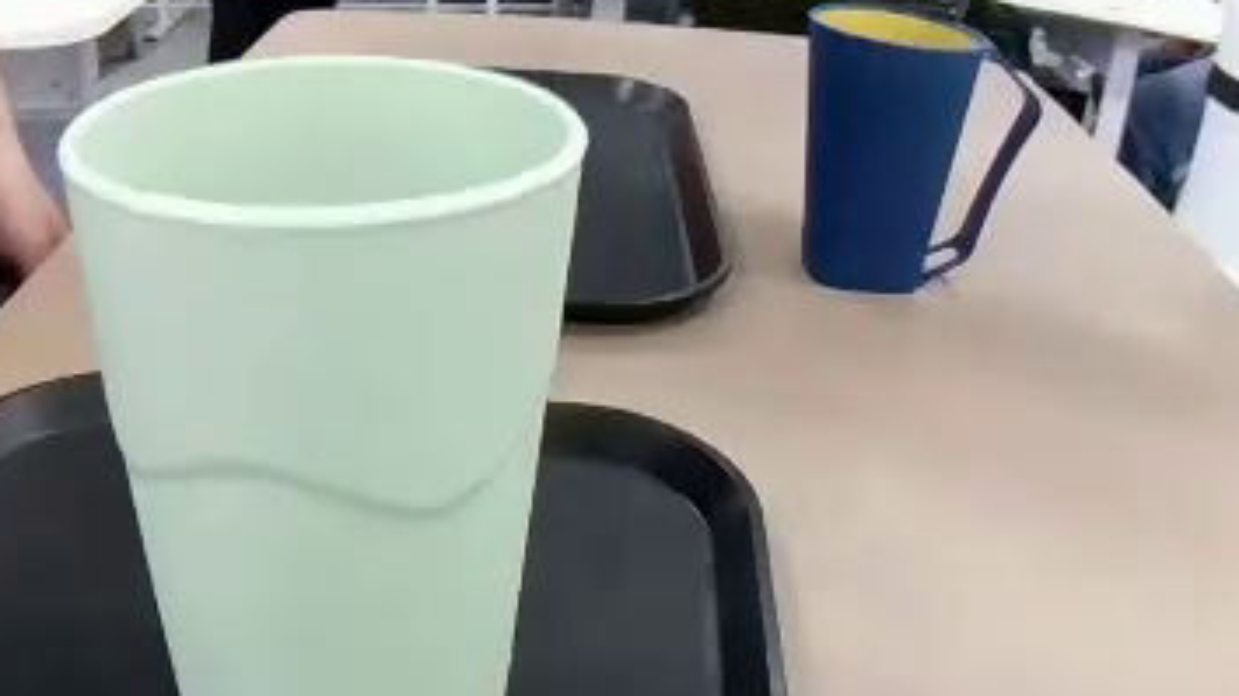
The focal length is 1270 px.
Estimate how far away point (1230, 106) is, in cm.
80.4
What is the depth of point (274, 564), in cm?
20.4
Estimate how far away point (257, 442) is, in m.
0.189
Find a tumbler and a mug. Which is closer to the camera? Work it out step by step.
Tumbler: at (327, 459), depth ≈ 19.1 cm
Mug: at (908, 145), depth ≈ 50.7 cm
Comparison: 19.1 < 50.7
Closer to the camera: tumbler
